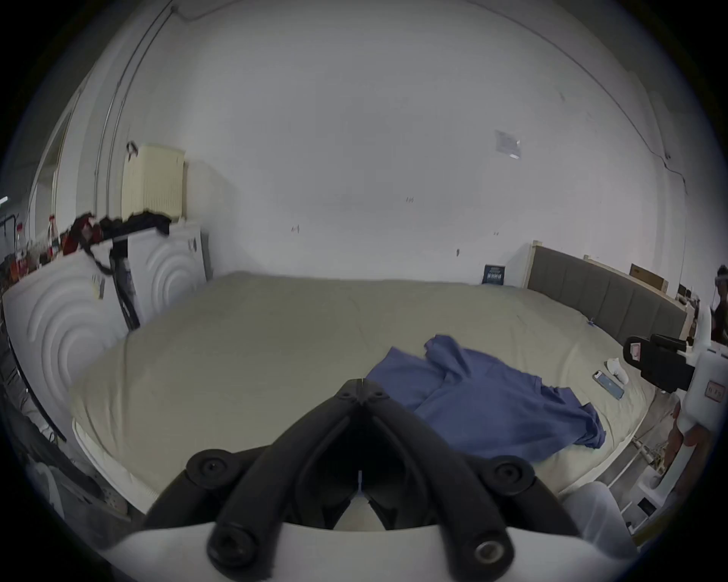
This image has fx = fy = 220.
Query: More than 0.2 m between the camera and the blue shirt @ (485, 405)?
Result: yes
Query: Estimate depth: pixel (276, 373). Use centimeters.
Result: 44.4
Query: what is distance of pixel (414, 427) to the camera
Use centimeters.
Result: 6.8
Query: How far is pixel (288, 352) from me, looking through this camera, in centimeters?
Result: 52.1
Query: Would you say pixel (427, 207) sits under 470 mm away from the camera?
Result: no
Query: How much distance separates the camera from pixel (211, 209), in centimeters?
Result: 106.1
